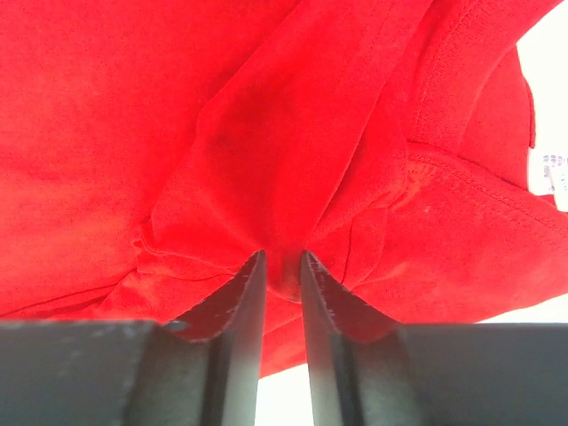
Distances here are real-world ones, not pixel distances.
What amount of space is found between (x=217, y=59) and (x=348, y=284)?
0.424 ft

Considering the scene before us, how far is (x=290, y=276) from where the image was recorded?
0.515ft

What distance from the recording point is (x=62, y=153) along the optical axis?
0.615 feet

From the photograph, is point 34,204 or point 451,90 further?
point 34,204

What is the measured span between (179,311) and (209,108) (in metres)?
0.127

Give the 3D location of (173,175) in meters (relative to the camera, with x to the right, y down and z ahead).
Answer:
(-0.059, -0.023, 0.184)

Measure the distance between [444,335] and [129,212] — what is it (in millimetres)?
198

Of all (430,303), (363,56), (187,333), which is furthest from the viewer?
(430,303)

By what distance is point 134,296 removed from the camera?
0.220 m

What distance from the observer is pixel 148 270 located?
21.1 centimetres

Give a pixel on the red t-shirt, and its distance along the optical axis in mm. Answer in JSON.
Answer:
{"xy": [134, 132], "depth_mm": 180}

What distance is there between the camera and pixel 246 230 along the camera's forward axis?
163mm

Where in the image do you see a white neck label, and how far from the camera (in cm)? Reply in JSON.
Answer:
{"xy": [550, 169], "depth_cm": 16.7}

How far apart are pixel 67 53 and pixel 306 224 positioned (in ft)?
0.466

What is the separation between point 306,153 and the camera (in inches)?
6.01

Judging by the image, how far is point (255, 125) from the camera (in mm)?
161

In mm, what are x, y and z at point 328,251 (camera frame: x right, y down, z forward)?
(22, 17, 178)

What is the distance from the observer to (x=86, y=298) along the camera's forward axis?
0.745ft

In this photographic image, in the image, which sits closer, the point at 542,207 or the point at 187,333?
the point at 187,333
